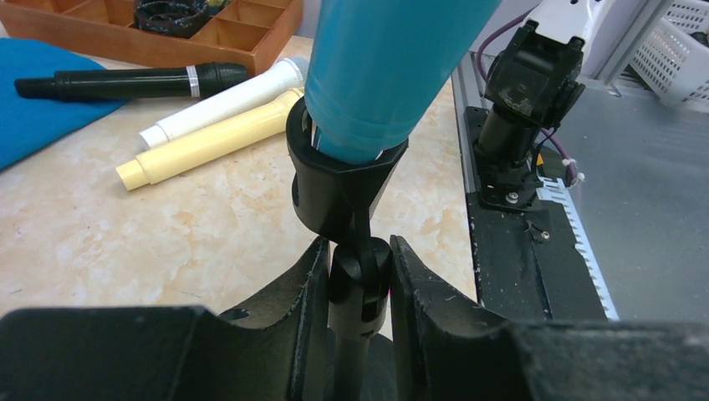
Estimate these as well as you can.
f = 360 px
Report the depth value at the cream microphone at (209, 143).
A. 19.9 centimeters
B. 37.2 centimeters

B

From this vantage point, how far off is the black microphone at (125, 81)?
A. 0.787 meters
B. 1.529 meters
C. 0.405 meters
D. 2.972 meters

C

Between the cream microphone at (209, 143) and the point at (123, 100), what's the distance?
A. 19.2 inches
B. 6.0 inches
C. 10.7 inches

B

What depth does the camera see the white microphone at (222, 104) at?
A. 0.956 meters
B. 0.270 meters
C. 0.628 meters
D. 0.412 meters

D

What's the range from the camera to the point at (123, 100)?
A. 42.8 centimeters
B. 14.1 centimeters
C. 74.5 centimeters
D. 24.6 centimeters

A

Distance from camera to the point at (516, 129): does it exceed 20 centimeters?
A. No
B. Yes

B

